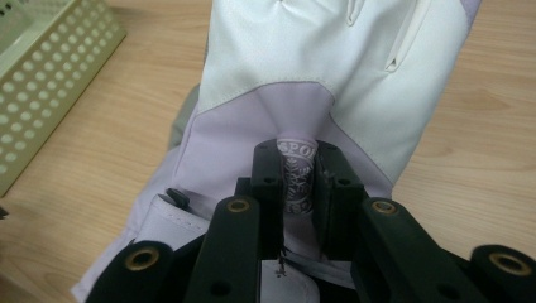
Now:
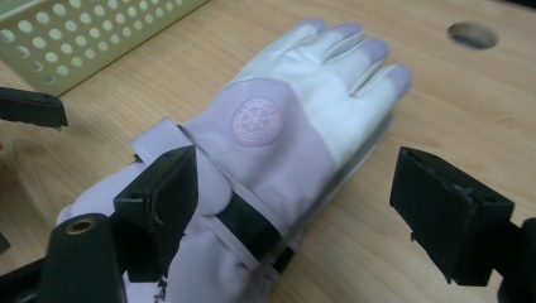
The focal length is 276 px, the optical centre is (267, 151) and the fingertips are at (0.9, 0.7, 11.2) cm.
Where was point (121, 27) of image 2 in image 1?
[48, 101]
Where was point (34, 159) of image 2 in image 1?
[5, 253]
